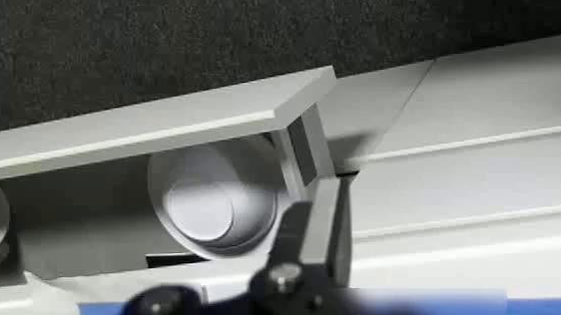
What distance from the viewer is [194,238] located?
0.71 meters

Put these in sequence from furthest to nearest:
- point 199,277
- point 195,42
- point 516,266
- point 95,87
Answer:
point 95,87
point 195,42
point 199,277
point 516,266

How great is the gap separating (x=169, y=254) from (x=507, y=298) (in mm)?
418

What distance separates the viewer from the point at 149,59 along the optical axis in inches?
57.95

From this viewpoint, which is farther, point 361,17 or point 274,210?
point 361,17

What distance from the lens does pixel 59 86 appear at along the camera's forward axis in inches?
61.75

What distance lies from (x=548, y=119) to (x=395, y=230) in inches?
9.93

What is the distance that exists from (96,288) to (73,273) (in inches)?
10.75

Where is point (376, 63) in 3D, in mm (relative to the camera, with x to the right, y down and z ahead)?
(188, -183, 1309)

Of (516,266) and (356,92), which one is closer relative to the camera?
(516,266)

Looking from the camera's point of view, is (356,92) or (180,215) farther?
(356,92)

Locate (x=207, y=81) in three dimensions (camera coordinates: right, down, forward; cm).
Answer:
(-14.5, -15.8, 144.3)

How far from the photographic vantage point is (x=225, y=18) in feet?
4.53

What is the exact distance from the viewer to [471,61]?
1.08 m

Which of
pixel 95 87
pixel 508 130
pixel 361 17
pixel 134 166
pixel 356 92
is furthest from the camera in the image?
pixel 95 87

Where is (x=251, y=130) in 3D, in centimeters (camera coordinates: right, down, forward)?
(-2.1, -2.2, 54.3)

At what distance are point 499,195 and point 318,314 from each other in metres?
0.43

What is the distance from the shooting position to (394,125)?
0.80 metres

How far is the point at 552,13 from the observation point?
116.5cm

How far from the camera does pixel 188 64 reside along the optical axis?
1.45 metres

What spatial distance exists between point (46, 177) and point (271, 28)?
2.190 ft

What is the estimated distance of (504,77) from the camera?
2.955ft

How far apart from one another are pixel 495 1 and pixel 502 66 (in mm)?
285
